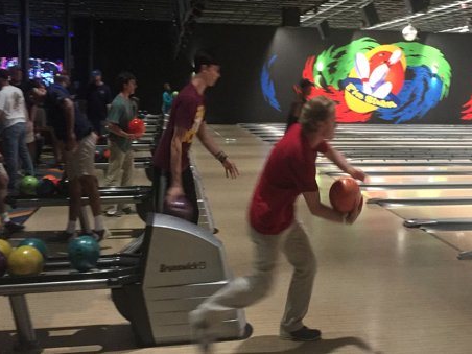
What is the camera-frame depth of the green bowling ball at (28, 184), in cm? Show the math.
Opposite edges: (28, 175), (28, 195)
Physical size parallel to the image plane ≈ 16.3 cm
Apparent size = 195 - 175 = 20 px
Focal length ≈ 570 px
Distance from the camera = focal length × physical size / apparent size = 570 × 16.3 / 20 = 464.6 cm
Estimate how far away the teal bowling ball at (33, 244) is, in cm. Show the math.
Opposite edges: (19, 243), (47, 255)
Physical size parallel to the image plane ≈ 16.2 cm
Apparent size = √((47 - 19)² + (255 - 243)²) = 30 px
Distance from the camera = focal length × physical size / apparent size = 570 × 16.2 / 30 = 307.8 cm
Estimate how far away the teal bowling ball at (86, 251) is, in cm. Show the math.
Opposite edges: (84, 235), (84, 271)
Physical size parallel to the image plane ≈ 18.4 cm
Apparent size = 271 - 235 = 36 px
Distance from the camera = focal length × physical size / apparent size = 570 × 18.4 / 36 = 291.3 cm
